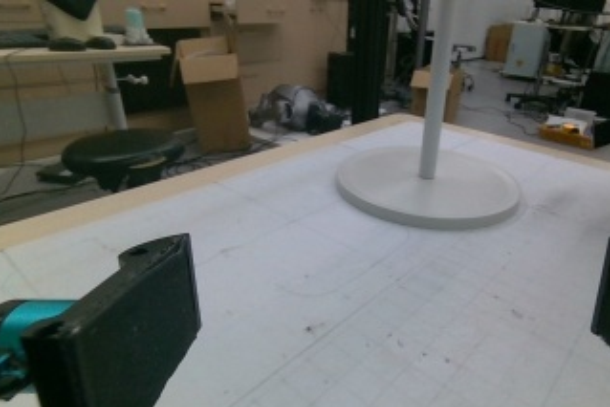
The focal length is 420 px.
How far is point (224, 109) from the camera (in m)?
2.21
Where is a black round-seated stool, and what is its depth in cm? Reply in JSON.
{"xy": [113, 155], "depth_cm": 106.8}
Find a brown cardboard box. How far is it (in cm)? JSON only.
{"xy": [205, 56], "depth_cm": 199.3}
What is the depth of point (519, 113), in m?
3.40
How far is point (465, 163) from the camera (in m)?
0.52
